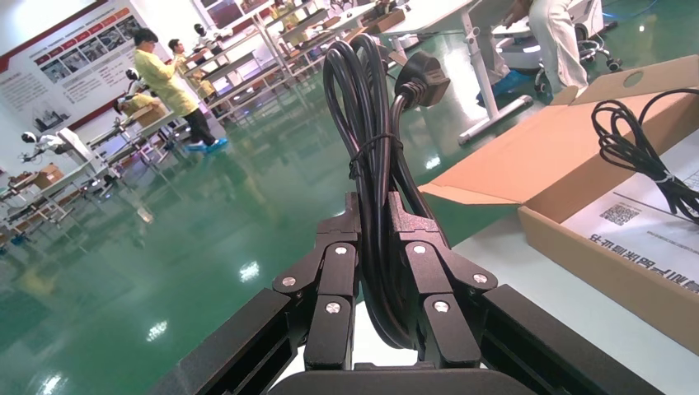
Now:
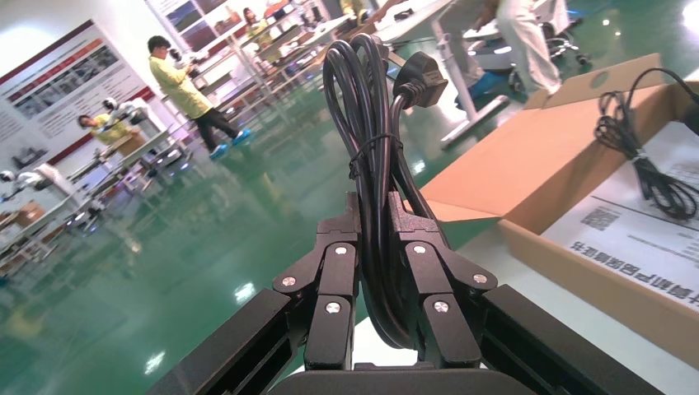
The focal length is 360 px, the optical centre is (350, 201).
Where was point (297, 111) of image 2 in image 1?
[316, 96]
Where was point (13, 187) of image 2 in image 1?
[35, 148]
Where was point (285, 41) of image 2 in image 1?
[310, 24]
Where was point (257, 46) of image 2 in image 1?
[282, 27]
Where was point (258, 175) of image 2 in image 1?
[272, 157]
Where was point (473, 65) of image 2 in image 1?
[499, 62]
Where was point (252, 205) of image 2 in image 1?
[265, 185]
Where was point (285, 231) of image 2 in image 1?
[295, 213]
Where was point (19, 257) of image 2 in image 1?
[36, 217]
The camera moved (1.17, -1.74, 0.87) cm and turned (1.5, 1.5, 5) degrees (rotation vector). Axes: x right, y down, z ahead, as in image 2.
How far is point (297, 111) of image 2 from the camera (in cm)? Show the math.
Match in image 1: (316, 96)
Lens distortion: small
Corrected for the turn = (316, 96) rotated by (-1.5, -1.5, -5) degrees = (298, 110)
Disparity in x = 298 - 297 = 1 px, too small to triangulate
Depth by eye: about 461.9 cm
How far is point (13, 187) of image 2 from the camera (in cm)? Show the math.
Match in image 1: (35, 148)
Lens distortion: small
Corrected for the turn = (35, 148) rotated by (-1.5, -1.5, -5) degrees = (16, 185)
Disparity in x = 16 - 13 = 3 px, too small to triangulate
Depth by eye: about 469.9 cm
